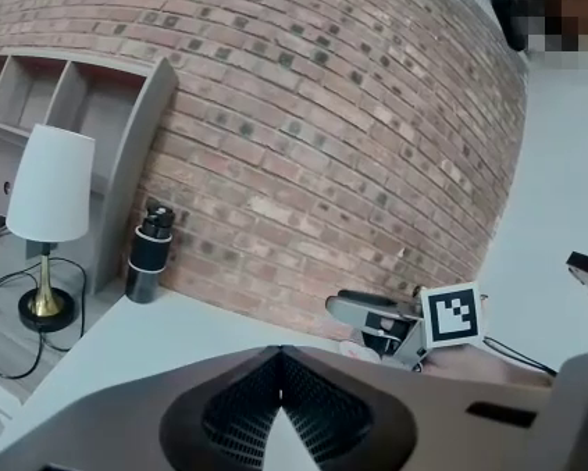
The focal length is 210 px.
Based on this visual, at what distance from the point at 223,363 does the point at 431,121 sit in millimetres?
875

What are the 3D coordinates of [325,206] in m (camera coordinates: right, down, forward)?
(0.094, -0.086, 0.612)

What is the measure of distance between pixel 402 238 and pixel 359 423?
0.734 m

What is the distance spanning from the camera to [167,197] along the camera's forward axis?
1.692ft

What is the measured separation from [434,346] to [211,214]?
21.79 inches

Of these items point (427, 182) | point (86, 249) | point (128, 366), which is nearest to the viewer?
point (128, 366)

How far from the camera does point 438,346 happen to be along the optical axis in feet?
0.620

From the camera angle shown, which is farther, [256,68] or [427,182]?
[427,182]

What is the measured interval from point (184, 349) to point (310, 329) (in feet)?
1.445

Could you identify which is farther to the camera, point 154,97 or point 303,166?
point 303,166

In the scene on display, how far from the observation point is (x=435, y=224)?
71.5cm

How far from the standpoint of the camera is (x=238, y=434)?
0.210ft

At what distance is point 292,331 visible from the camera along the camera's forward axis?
0.679 meters

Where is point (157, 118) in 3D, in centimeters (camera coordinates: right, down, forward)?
(-34.2, -30.5, 44.0)

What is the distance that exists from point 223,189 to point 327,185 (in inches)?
11.54

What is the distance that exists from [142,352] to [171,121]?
1.855ft

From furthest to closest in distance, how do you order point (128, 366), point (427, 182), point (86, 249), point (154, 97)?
1. point (427, 182)
2. point (86, 249)
3. point (154, 97)
4. point (128, 366)

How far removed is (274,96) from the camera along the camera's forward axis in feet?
1.690

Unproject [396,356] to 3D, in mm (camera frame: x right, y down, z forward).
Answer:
(124, 142, 216)

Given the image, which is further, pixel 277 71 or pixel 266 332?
pixel 266 332

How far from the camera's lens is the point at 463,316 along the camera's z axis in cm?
18.2

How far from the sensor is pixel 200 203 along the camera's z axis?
21.20 inches

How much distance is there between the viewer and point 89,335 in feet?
0.920
